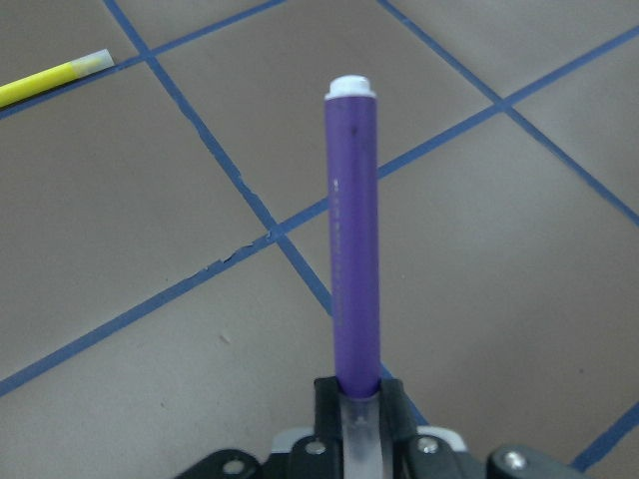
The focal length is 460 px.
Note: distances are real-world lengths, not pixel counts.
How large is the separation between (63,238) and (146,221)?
0.204 feet

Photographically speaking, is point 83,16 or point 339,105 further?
point 83,16

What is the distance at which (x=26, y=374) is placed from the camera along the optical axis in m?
0.302

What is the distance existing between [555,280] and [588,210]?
73 millimetres

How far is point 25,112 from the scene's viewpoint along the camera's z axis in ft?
1.345

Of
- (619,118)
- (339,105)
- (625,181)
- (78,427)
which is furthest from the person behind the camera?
(619,118)

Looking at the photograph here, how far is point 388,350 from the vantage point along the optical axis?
31.1 centimetres

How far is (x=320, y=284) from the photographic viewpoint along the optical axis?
33.3 cm

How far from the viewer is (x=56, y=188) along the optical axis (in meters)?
0.371

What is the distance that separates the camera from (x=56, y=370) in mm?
303

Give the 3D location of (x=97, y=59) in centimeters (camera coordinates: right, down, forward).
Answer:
(-21.0, -16.6, 42.7)

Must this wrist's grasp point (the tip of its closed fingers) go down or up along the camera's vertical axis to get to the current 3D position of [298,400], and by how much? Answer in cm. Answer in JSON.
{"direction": "down", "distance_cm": 4.5}

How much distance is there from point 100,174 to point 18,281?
0.103 meters

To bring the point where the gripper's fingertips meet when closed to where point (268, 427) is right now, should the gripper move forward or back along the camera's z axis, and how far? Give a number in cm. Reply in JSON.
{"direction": "forward", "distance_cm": 12.7}

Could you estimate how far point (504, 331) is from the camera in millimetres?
318

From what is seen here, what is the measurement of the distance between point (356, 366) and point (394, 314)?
0.583 ft

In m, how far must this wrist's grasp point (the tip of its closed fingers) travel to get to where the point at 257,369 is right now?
0.157

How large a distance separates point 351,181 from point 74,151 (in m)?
0.337

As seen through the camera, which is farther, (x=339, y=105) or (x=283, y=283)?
(x=283, y=283)

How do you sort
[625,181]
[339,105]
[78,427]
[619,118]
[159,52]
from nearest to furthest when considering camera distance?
[339,105] → [78,427] → [625,181] → [619,118] → [159,52]

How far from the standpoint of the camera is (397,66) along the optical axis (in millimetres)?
439

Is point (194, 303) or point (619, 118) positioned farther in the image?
point (619, 118)

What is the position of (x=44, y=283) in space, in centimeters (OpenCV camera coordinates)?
(-20.1, 3.3, 33.2)

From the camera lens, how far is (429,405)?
0.294 m

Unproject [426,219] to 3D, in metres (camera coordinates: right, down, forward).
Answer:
(0.080, -0.015, 0.360)

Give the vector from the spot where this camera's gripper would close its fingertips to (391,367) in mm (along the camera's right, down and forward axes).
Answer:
(33, 27, 145)

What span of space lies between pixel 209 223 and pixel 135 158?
93 mm
